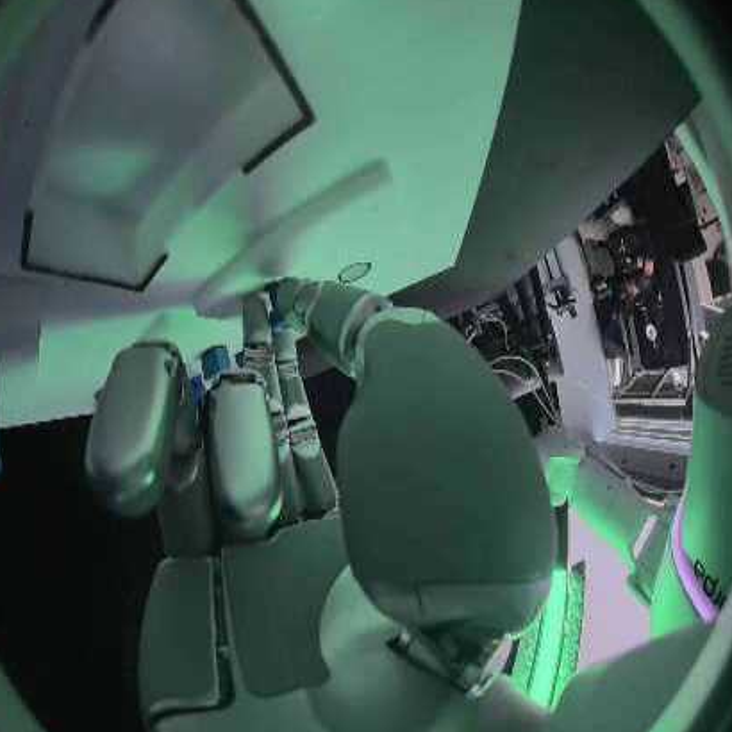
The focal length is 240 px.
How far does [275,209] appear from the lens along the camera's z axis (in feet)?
0.26

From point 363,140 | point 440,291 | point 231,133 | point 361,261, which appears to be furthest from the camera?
point 440,291

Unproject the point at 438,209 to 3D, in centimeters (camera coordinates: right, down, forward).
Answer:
(4.3, -7.3, 12.8)

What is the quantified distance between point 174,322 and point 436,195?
15.8 centimetres

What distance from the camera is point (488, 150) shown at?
0.299 ft

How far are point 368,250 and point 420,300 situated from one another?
0.655ft

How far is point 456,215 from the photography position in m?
0.14

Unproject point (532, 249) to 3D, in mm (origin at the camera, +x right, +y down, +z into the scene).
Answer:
(228, -127, 270)

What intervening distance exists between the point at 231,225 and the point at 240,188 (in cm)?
1.7

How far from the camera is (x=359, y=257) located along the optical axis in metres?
0.14

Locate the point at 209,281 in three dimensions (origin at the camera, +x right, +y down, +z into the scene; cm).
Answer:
(-7.5, -3.4, 9.8)

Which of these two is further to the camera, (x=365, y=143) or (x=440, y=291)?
(x=440, y=291)

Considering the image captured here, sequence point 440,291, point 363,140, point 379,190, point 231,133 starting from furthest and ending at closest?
1. point 440,291
2. point 379,190
3. point 363,140
4. point 231,133

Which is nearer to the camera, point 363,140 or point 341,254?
point 363,140

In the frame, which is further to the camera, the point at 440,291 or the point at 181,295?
the point at 440,291

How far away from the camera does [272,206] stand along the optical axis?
78mm

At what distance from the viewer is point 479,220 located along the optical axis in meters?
0.16

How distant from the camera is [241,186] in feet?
0.20

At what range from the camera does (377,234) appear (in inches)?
5.03

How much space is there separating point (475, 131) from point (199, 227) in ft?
0.37

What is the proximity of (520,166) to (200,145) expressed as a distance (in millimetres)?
157

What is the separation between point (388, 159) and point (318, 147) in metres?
0.03

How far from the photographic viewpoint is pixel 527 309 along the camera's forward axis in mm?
514
